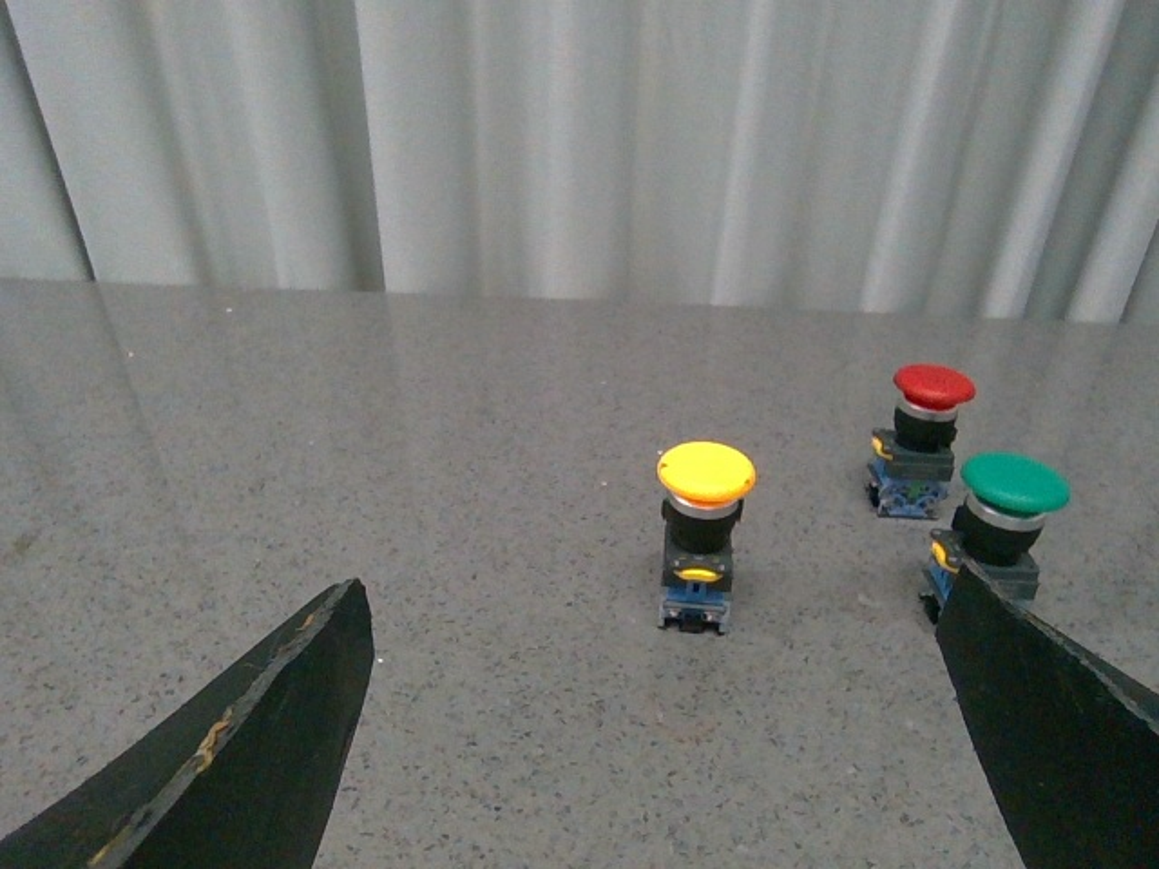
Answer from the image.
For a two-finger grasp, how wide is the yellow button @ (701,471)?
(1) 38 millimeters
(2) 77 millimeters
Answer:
(1) 38 millimeters
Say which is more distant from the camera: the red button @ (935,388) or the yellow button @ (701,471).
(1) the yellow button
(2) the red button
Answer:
(2) the red button
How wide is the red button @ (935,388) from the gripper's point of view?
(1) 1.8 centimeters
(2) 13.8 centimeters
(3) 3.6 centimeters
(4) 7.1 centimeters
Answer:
(3) 3.6 centimeters
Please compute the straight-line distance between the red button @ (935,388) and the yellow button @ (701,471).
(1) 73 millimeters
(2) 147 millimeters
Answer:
(2) 147 millimeters
